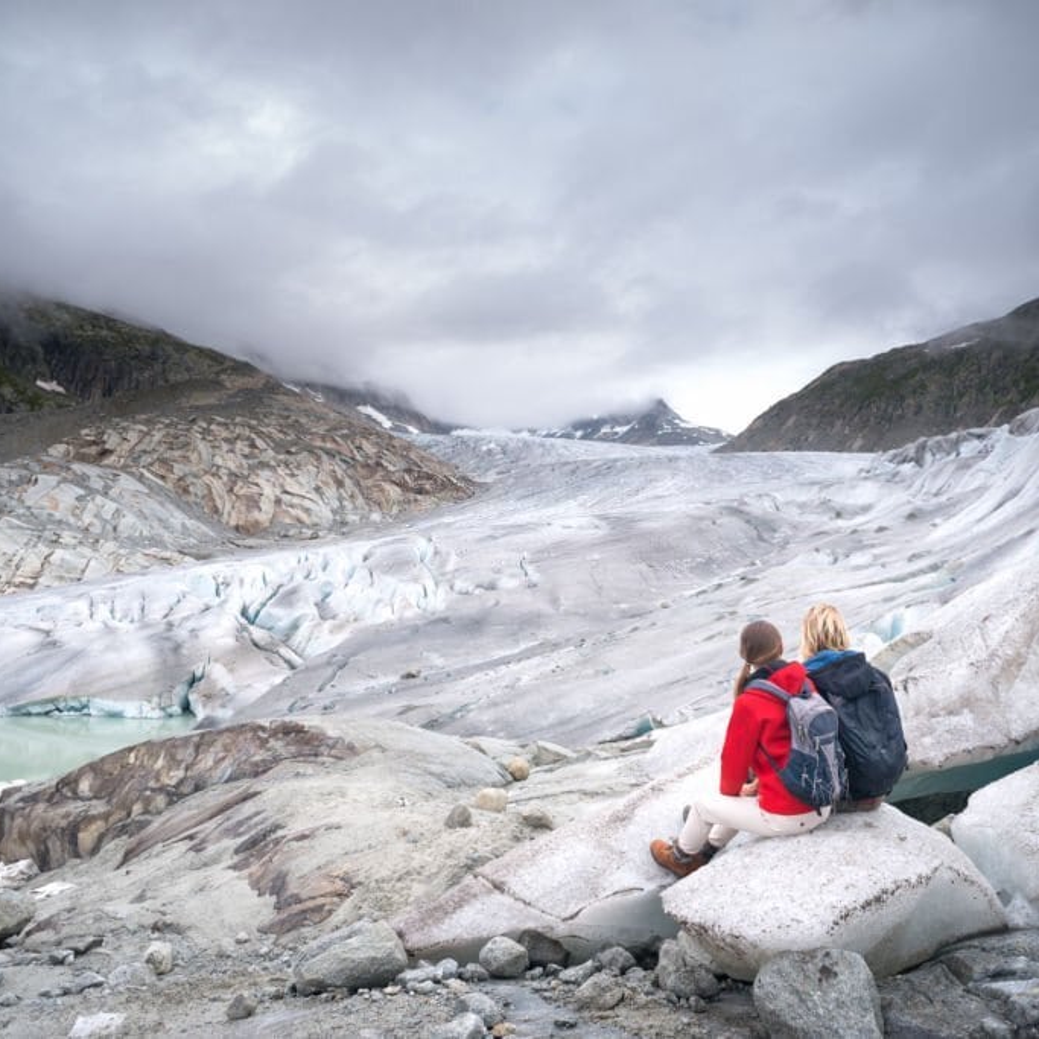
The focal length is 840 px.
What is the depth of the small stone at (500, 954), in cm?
437.9
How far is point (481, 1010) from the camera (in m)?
3.820
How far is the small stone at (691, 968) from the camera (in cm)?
383.4
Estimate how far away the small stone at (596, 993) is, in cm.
390.2
